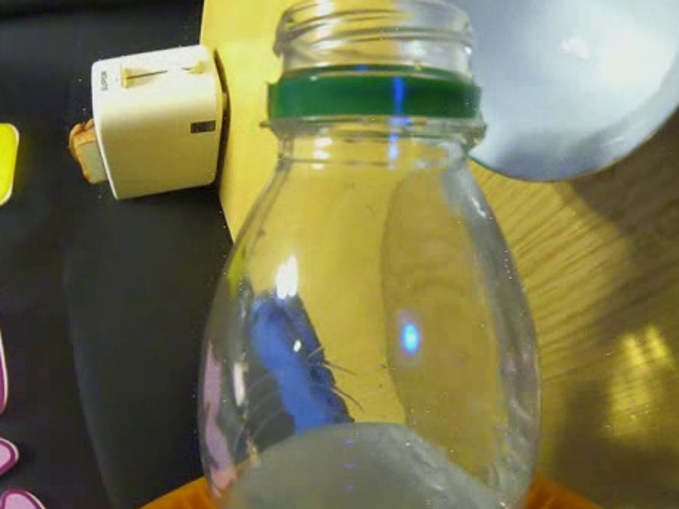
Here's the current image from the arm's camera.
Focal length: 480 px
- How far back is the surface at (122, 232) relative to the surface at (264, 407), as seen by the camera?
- about 19 inches
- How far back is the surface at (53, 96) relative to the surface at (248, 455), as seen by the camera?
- about 17 inches
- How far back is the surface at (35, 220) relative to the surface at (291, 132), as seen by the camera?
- about 17 inches
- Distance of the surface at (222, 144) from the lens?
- about 23 inches
